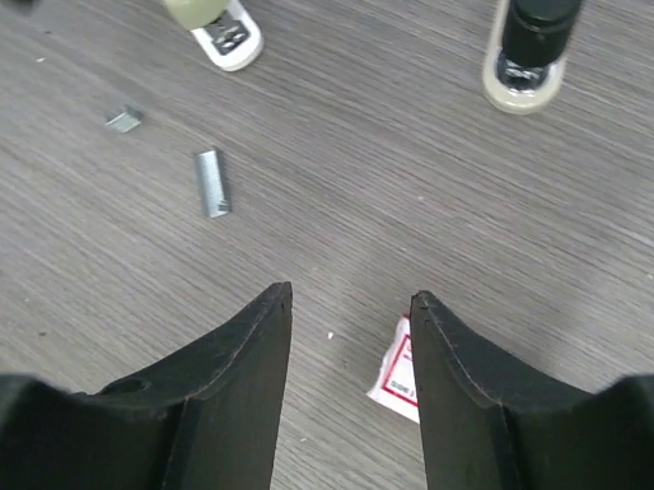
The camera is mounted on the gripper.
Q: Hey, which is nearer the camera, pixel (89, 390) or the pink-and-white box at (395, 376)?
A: pink-and-white box at (395, 376)
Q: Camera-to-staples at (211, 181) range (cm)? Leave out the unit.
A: 26.2
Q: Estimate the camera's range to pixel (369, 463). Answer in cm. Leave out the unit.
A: 22.6
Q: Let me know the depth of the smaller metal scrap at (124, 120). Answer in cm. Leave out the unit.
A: 27.3
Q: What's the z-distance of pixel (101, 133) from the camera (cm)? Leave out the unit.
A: 28.5
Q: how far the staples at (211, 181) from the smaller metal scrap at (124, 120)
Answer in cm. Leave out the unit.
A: 6.1
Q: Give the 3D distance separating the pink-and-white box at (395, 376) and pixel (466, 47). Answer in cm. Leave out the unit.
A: 16.1
